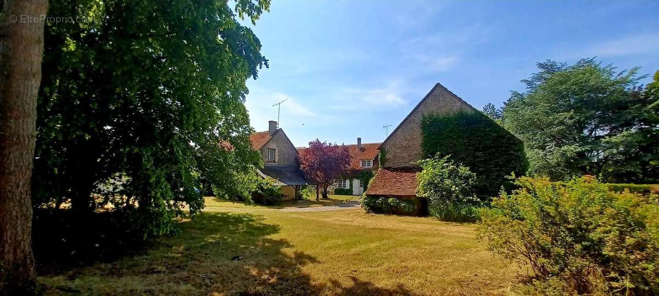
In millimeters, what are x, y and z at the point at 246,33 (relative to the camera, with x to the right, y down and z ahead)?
(-2210, -3062, 6996)

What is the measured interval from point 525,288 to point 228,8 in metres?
8.80

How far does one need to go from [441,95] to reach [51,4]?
19671 millimetres

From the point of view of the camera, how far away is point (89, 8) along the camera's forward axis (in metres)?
6.29

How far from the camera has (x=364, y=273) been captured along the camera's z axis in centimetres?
584

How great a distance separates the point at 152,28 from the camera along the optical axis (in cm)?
627

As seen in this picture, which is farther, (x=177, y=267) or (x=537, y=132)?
(x=537, y=132)

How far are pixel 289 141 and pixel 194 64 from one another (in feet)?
87.8

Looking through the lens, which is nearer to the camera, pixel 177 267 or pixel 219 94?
pixel 177 267

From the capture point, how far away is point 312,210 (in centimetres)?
1980

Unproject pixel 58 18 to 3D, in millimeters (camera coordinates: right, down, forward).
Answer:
(-5940, -2847, 5734)

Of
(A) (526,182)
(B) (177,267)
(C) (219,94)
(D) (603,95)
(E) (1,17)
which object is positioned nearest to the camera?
(E) (1,17)

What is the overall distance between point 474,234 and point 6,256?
481 inches

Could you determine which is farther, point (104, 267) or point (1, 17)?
point (104, 267)

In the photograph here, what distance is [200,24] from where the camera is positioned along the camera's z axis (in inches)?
234

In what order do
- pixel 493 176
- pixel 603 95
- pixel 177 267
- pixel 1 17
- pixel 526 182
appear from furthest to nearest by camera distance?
pixel 603 95 → pixel 493 176 → pixel 177 267 → pixel 526 182 → pixel 1 17

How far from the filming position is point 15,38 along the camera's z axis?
156 inches

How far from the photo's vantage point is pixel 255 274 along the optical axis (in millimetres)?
5758

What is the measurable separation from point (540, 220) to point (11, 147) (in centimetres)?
861

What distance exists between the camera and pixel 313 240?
29.5 feet

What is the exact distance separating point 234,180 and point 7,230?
9.04m

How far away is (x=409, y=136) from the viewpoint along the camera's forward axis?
65.6ft

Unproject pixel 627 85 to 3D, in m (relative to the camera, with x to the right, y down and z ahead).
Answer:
(26.83, -5.66, 23.56)
